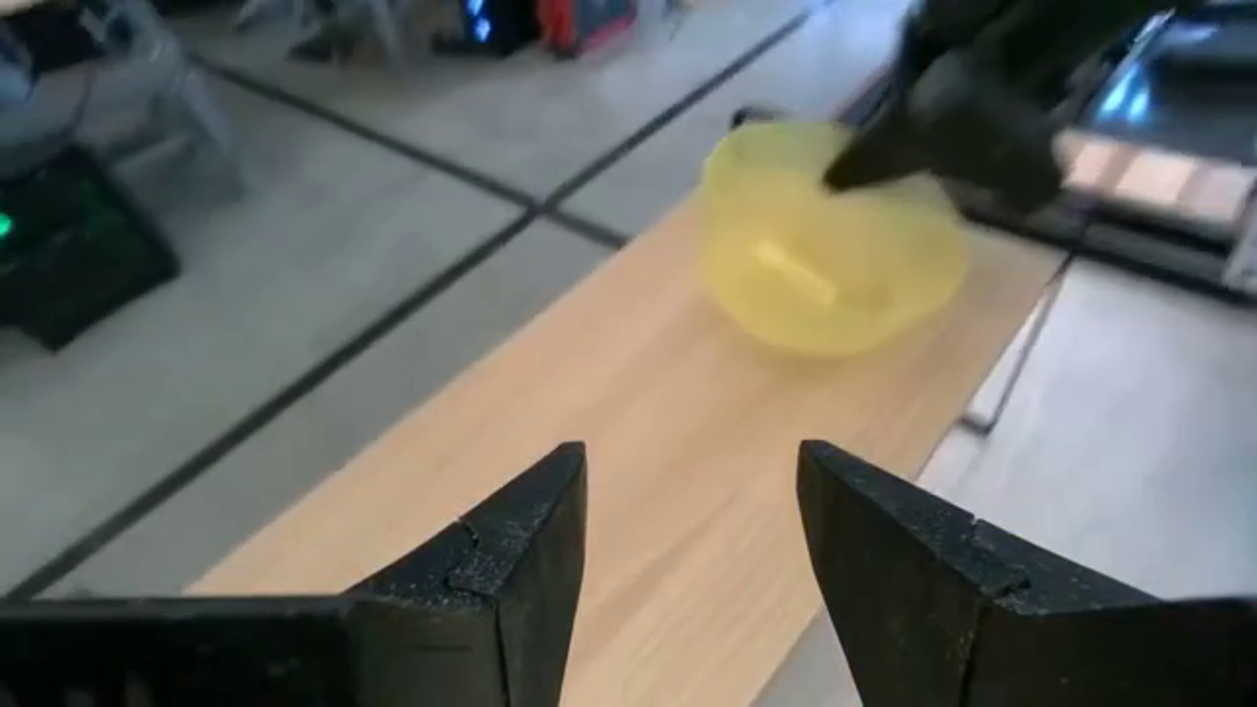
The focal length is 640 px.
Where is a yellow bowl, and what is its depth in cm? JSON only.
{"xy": [831, 266], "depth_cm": 30.7}
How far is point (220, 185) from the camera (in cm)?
259.3
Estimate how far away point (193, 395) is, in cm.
178.2
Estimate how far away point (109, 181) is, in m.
1.98
